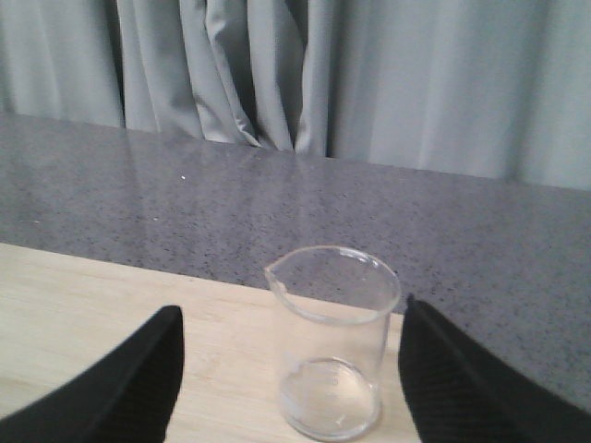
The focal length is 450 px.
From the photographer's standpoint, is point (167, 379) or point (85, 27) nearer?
point (167, 379)

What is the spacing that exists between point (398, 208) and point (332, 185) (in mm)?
78

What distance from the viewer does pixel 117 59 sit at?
621mm

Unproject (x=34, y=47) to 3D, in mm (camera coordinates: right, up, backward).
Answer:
(-371, 231, -640)

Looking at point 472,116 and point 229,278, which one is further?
point 472,116

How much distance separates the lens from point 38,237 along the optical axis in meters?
0.346

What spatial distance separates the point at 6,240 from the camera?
342mm

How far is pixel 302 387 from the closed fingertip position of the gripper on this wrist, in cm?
6.5

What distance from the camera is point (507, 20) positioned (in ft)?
1.511

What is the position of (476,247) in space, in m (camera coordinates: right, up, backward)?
(0.143, -0.029, -0.365)

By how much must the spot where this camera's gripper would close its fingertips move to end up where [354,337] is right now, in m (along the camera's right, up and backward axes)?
(0.018, -0.011, -0.036)

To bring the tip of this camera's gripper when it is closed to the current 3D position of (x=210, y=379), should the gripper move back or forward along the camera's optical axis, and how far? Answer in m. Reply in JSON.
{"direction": "forward", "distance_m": 0.083}

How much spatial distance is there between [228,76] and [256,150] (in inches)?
3.74

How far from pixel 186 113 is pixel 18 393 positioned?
1.526ft

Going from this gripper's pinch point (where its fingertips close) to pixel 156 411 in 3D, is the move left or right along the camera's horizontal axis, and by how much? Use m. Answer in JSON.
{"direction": "left", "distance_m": 0.030}

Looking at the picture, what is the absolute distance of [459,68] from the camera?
484 mm

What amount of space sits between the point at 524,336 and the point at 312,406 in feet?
0.509

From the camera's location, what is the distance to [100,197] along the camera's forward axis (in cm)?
41.9

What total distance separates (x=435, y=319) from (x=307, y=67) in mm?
464

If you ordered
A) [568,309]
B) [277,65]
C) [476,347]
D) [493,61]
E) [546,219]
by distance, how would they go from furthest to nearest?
[277,65], [493,61], [546,219], [568,309], [476,347]

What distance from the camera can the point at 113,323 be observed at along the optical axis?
0.231 metres

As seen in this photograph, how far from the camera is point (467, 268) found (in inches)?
13.16

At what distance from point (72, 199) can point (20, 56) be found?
0.375 metres

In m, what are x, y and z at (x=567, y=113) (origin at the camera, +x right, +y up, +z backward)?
(0.287, 0.105, -0.487)

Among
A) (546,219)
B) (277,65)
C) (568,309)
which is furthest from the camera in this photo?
(277,65)

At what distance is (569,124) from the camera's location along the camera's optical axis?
0.489 meters

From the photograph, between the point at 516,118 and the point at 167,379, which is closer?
the point at 167,379
